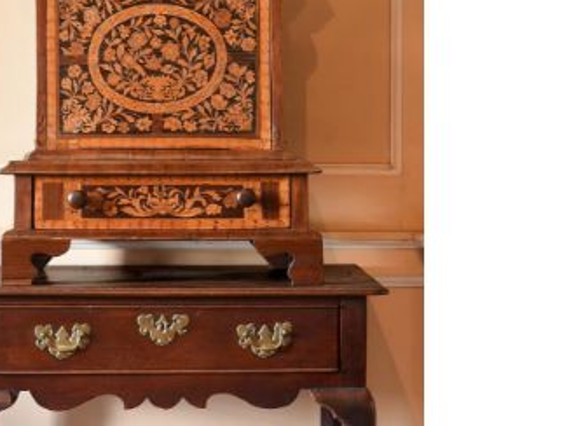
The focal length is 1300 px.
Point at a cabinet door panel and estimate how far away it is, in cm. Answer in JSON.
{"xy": [159, 58], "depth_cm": 223.0}
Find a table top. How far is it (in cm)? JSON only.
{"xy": [164, 281], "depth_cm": 227.5}
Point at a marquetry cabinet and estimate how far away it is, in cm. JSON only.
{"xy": [159, 79], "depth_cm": 222.9}
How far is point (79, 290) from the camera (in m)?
2.204
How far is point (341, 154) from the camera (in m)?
2.582
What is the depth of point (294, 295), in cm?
220.4
